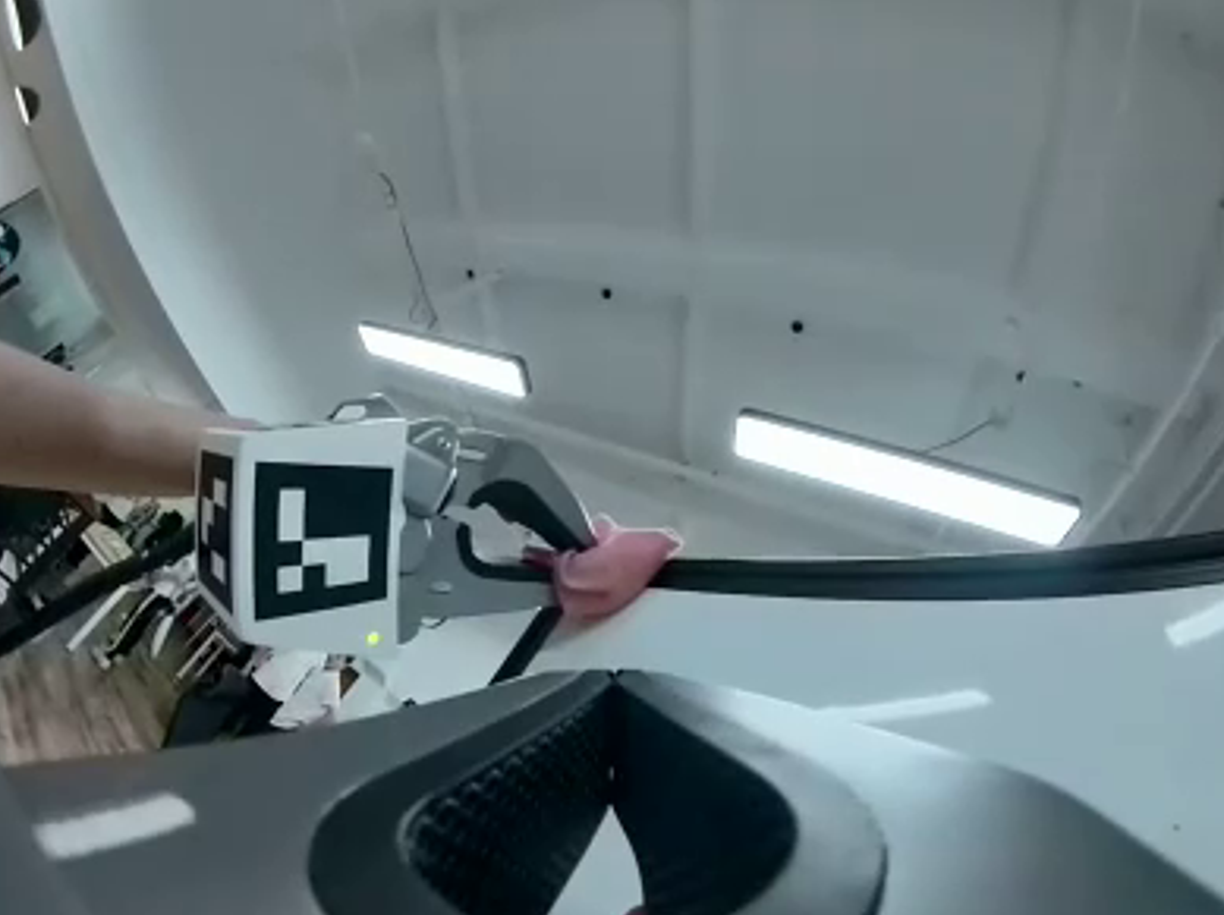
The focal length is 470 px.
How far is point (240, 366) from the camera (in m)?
3.13
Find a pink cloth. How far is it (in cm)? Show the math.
Location: (605, 576)
Endpoints: (557, 590), (672, 533)
Size in the image = √((672 − 557)² + (590 − 533)²) = 128 px
Physical size ≈ 7.0 cm
Distance from the camera = focal length × physical size / size in the image = 470 × 7.0 / 128 = 25.7 cm
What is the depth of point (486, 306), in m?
3.17
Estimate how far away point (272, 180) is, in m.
2.74
